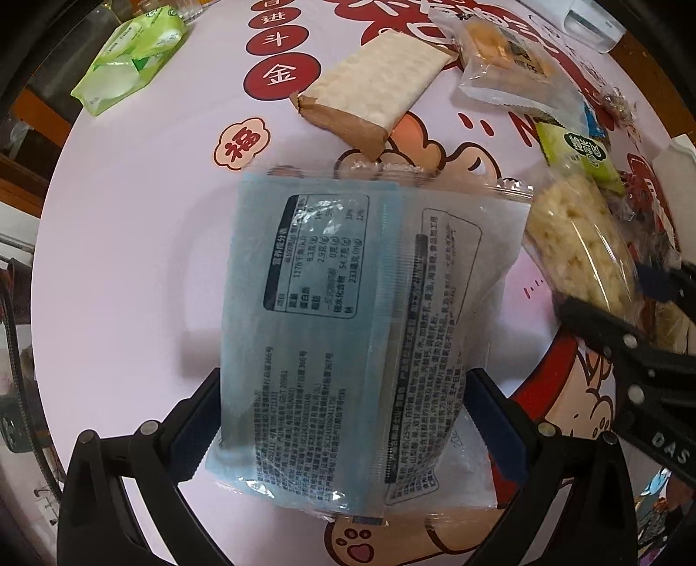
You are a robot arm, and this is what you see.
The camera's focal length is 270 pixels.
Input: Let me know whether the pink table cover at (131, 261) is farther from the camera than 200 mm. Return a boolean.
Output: False
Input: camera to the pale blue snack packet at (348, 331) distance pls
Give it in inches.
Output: Roughly 3.3 in.
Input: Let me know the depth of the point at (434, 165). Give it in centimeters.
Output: Roughly 12.5 cm.
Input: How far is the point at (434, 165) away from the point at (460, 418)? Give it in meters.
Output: Roughly 0.121 m.
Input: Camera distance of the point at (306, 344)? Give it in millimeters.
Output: Roughly 85 mm.
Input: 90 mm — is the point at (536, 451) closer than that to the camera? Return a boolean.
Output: True
